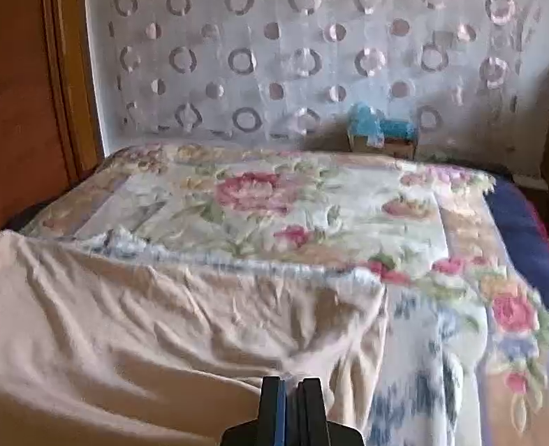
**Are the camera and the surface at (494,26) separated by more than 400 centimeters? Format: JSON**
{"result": false}

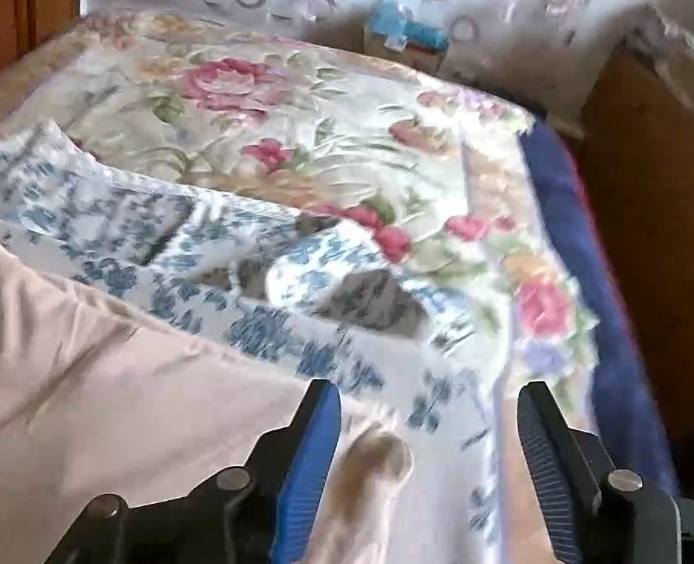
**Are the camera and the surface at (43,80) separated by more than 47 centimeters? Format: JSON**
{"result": true}

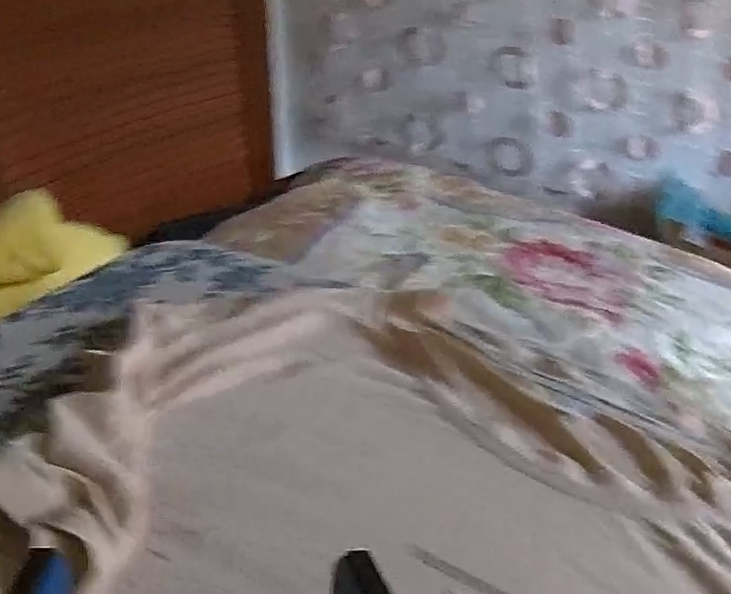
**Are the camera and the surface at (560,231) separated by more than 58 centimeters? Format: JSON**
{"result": true}

